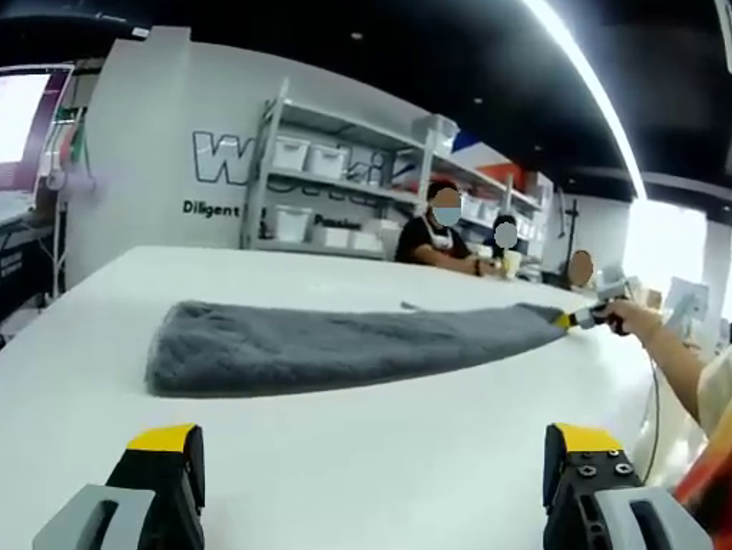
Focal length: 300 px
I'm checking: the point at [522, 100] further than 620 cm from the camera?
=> no
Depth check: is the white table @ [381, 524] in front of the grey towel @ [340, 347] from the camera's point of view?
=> yes
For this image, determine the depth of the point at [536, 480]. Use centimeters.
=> about 13.6 cm
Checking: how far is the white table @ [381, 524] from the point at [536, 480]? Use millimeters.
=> about 105 mm
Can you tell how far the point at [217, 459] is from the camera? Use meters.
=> about 0.130 m
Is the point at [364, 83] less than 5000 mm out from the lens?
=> yes
